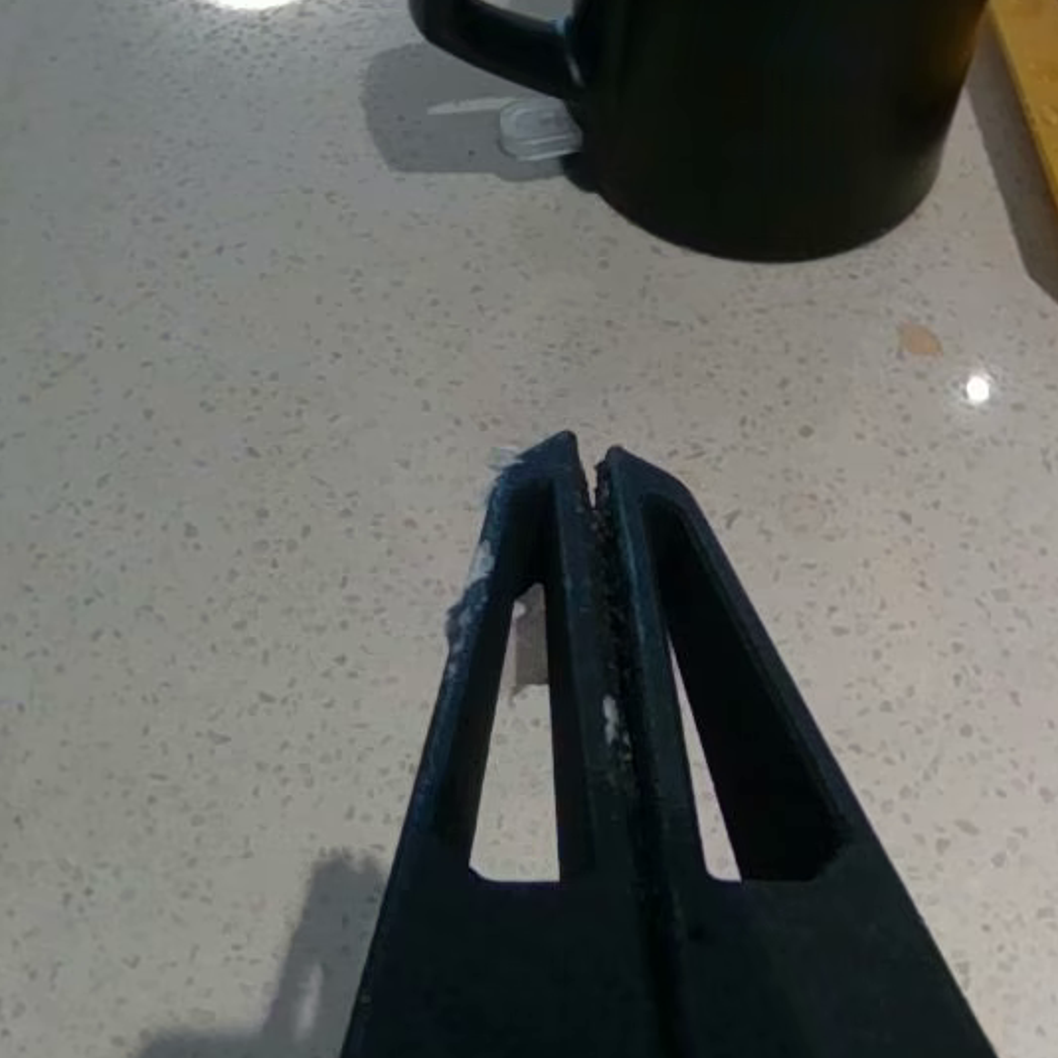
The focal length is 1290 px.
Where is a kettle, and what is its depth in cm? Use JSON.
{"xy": [754, 64], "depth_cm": 37.3}
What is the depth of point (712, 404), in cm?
39.9
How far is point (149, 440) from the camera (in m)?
0.392
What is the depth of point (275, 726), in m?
0.343
